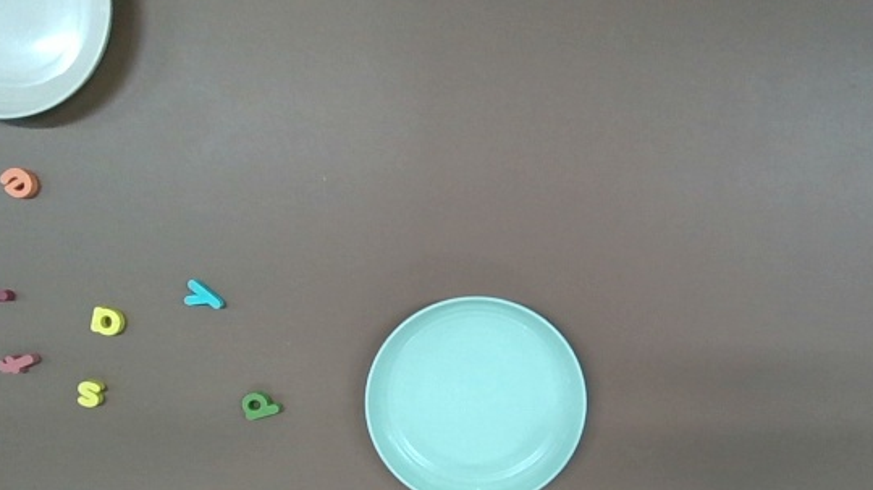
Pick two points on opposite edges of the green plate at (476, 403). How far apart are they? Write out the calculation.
Actual span ≈ 20.0 cm
Opposite edges: (366, 402), (587, 402)
Span in the image = 587 - 366 = 221 px
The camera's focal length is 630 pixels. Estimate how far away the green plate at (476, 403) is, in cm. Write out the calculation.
Depth = focal length × actual span / span in the image = 630 × 20.0 / 221 = 57.0 cm
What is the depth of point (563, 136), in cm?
54.9
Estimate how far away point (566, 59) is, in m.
0.538
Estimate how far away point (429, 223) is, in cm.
56.0
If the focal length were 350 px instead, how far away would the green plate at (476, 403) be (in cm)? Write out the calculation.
Depth = focal length × actual span / span in the image = 350 × 20.0 / 221 = 31.7 cm
